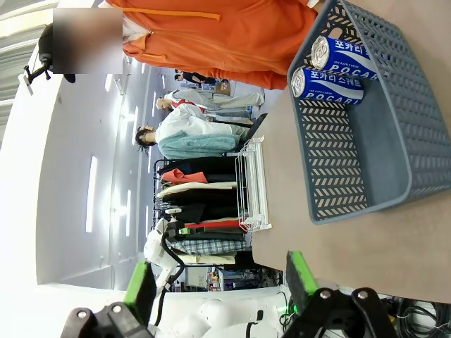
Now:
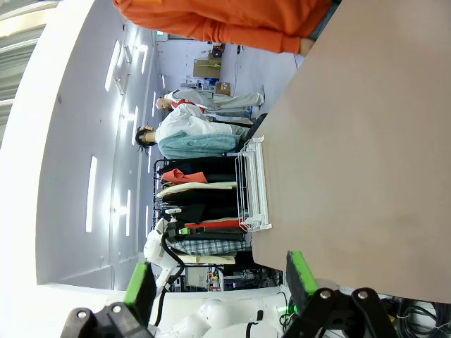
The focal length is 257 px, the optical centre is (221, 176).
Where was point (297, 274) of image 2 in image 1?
on the gripper
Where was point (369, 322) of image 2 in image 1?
on the gripper
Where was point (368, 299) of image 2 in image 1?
on the gripper
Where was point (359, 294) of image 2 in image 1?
on the gripper
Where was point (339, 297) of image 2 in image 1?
on the gripper
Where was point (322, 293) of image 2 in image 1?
on the gripper
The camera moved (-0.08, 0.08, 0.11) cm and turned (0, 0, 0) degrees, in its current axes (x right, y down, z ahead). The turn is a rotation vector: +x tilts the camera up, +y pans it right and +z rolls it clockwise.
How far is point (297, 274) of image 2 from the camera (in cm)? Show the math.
Same point in image 1: it moves with the camera, so can't triangulate
Depth ≈ 11.0 cm
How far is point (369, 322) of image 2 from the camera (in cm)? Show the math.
Same point in image 1: it moves with the camera, so can't triangulate
Depth ≈ 7.2 cm
